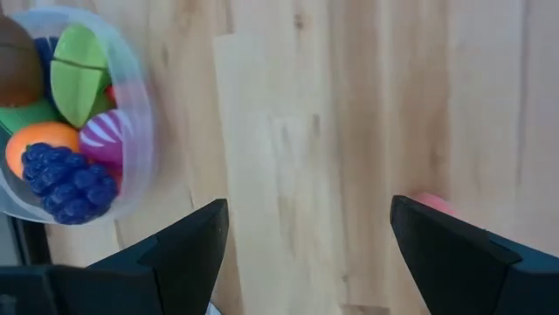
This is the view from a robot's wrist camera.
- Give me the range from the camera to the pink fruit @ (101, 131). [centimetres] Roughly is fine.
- It's roughly 21 cm from the lens.
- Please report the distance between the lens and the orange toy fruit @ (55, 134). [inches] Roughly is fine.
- Its depth is about 8 in.
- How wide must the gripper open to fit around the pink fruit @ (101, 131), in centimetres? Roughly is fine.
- About 3 cm.
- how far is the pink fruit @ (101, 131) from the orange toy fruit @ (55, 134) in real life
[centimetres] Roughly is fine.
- Around 4 cm.
